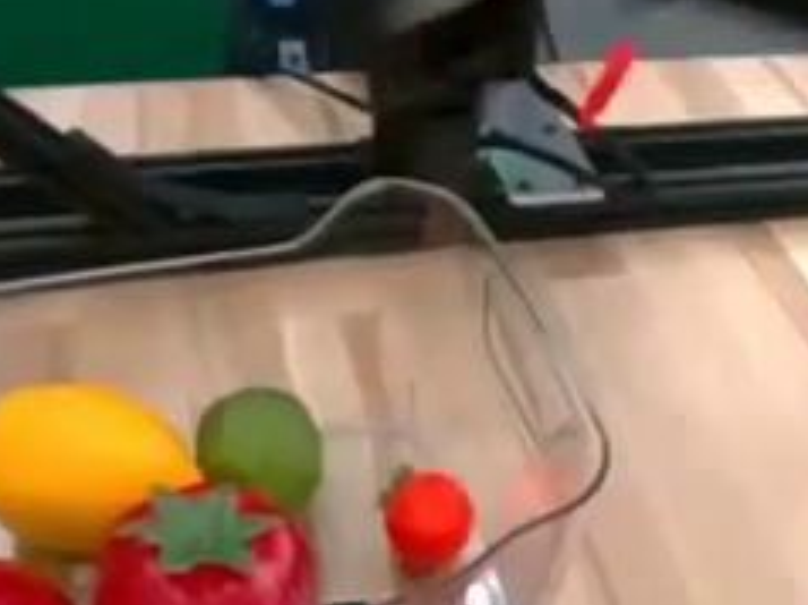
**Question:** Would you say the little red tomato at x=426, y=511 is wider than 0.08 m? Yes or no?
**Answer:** No

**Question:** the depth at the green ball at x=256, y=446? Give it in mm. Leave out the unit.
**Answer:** 384

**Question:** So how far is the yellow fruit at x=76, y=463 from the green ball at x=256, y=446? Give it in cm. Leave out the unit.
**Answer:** 5.9

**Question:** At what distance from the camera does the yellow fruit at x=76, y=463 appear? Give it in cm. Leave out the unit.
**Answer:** 36.0

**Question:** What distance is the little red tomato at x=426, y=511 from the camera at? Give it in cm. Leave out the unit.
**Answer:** 38.8

